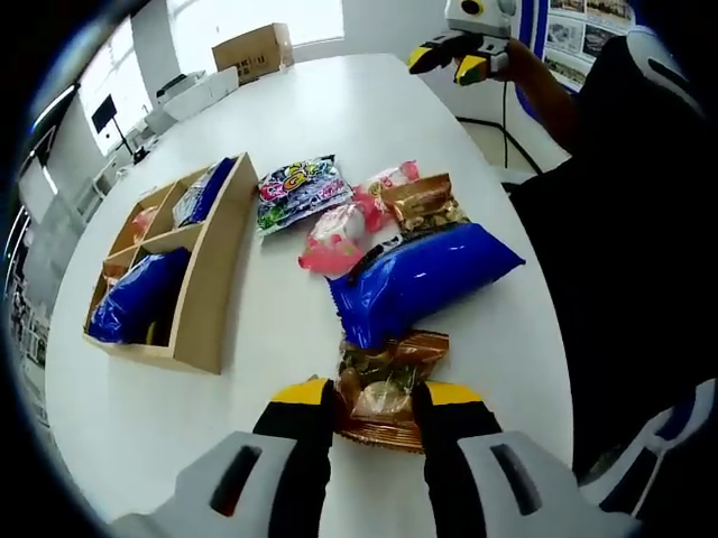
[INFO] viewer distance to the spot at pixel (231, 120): 16 inches.
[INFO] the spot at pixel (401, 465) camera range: 4 inches.
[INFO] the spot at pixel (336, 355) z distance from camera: 5 inches.
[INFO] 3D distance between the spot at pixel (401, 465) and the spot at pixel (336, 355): 3 inches.
